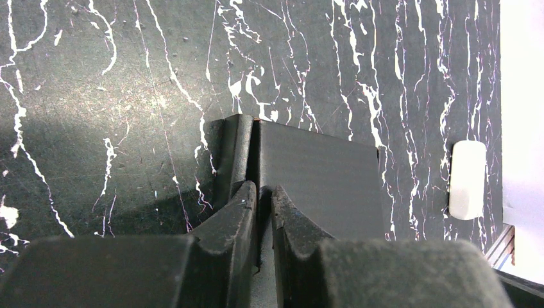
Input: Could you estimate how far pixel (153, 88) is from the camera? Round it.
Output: Approximately 14 centimetres.
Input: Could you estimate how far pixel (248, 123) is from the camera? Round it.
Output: Approximately 15 centimetres.
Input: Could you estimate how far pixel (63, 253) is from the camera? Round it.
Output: Approximately 3 centimetres.
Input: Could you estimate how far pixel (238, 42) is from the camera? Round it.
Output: Approximately 17 centimetres.
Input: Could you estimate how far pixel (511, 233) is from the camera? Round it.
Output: Approximately 57 centimetres.
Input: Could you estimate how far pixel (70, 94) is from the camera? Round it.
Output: Approximately 12 centimetres.
